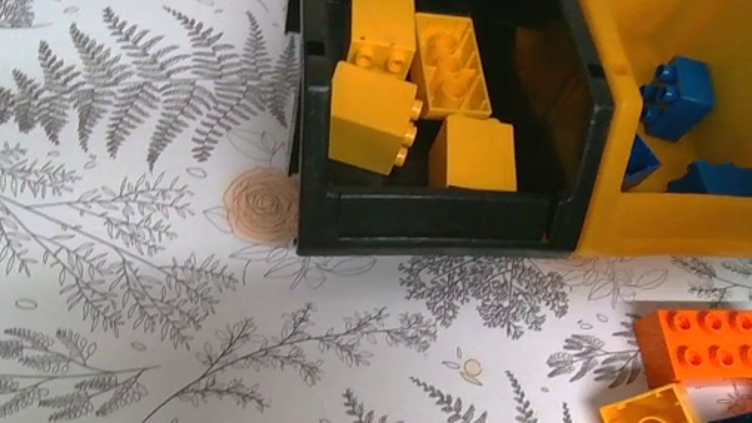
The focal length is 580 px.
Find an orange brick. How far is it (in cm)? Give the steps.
Pixel: (693, 348)
Opposite edges: (714, 311), (717, 385)
Size in the image = √((717 - 714)² + (385 - 311)²) = 74 px
Actual size ≈ 3.3 cm
Distance = focal length · actual size / size in the image = 580 · 3.3 / 74 = 25.9 cm
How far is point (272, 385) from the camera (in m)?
0.231
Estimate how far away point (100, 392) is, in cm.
21.8
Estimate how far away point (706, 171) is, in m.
0.276
